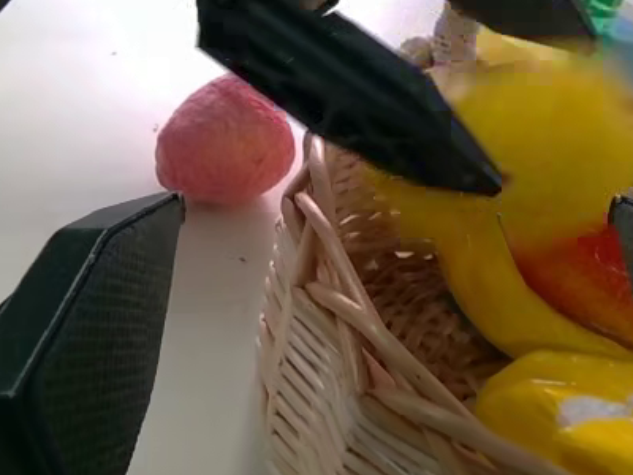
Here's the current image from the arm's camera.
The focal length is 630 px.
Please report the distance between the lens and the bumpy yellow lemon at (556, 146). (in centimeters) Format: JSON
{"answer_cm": 14.9}
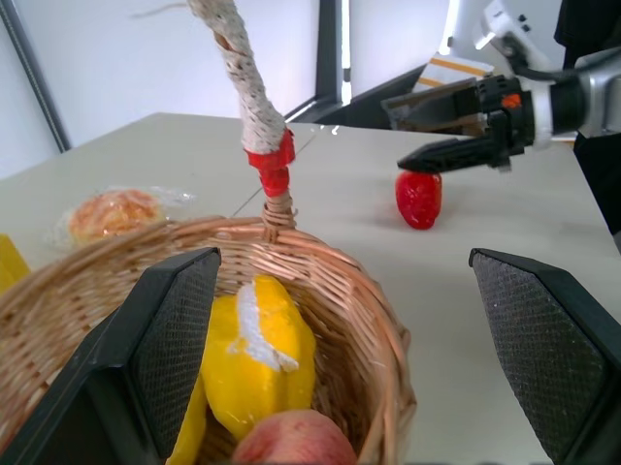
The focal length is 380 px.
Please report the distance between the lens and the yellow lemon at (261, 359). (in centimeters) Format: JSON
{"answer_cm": 19.6}
